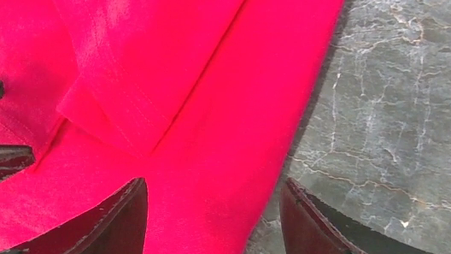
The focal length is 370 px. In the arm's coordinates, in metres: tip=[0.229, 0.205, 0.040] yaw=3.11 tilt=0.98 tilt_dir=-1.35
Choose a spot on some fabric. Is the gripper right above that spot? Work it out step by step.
Fabric: pixel (149, 39)
Spot straight below the gripper: (233, 181)
Error right in the picture ≈ -0.034 m
Error up in the picture ≈ 0.065 m
Picture right, in the arm's axes = (cos(yaw), sin(yaw)) = (cos(3.11), sin(3.11)) = (-1.000, 0.032)
Picture up, in the arm's axes = (-sin(yaw), cos(yaw)) = (-0.032, -1.000)
Move = error right × picture right + error up × picture up = -0.034 × (-1.000, 0.032) + 0.065 × (-0.032, -1.000) = (0.032, -0.066) m
Goal = tip + move = (0.229, 0.205) + (0.032, -0.066) = (0.261, 0.139) m
Distance to move = √(0.032² + (-0.066)²) = 0.073 m
Lined up (within 0.02 m)? 0.073 ≥ 0.02, so no
